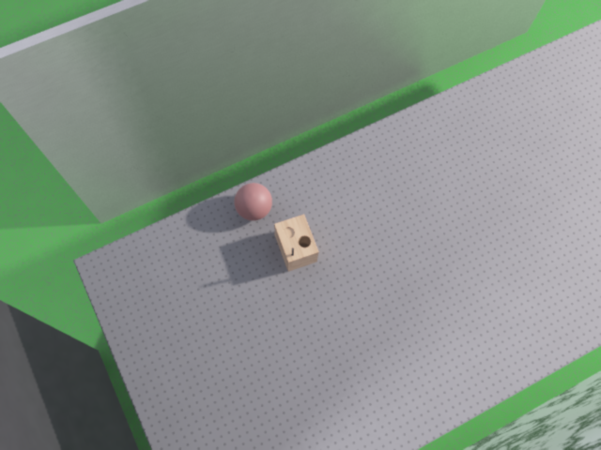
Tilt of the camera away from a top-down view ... 19°
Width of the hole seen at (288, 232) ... 0.020m
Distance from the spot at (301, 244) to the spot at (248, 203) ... 0.118m
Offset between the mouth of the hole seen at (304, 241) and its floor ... 0.043m
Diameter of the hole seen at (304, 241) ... 0.022m
